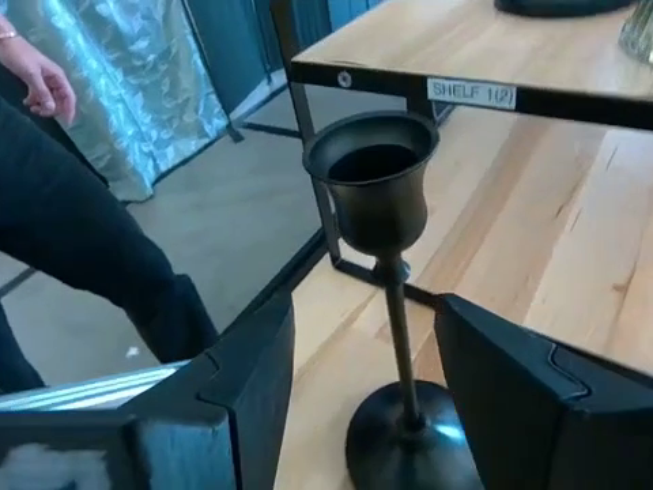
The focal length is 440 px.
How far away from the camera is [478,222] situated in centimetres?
31.7

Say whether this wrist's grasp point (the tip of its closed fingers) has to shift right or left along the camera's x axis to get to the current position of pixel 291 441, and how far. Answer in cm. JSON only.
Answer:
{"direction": "left", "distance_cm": 2.9}

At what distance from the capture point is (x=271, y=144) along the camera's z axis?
224.2 centimetres

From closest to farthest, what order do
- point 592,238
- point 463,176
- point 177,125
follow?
point 592,238, point 463,176, point 177,125

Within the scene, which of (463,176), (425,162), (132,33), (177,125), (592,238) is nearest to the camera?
(425,162)

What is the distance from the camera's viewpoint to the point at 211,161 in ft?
7.310

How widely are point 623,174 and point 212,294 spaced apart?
4.487 ft

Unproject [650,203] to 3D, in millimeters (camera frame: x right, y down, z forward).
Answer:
(223, -29, 300)

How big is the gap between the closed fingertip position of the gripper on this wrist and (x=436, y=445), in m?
0.112

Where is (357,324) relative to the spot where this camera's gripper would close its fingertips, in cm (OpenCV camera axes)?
(0.7, 3.1, 16.3)

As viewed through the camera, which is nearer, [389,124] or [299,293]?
[389,124]

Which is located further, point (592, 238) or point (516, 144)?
point (516, 144)

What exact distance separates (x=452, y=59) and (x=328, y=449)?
7.42 inches

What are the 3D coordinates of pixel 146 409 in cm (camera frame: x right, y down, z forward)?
(-2.3, 2.1, 5.6)

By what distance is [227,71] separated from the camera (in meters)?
2.536

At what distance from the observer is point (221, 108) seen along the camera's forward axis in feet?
8.006

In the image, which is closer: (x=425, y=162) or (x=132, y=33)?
(x=425, y=162)

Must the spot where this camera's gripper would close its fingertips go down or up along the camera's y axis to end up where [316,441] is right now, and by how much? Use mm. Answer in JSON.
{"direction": "down", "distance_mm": 81}

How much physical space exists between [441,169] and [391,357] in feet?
0.608

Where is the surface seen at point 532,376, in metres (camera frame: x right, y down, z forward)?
(0.031, 0.020, 0.067)

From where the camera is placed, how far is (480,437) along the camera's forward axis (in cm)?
8.4

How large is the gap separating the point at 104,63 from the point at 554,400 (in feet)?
7.038

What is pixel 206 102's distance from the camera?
2368 mm

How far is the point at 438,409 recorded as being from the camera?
204mm

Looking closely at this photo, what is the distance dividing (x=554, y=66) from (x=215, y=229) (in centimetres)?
172.7

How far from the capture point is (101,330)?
147.7 cm

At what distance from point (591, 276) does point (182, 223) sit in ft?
5.854
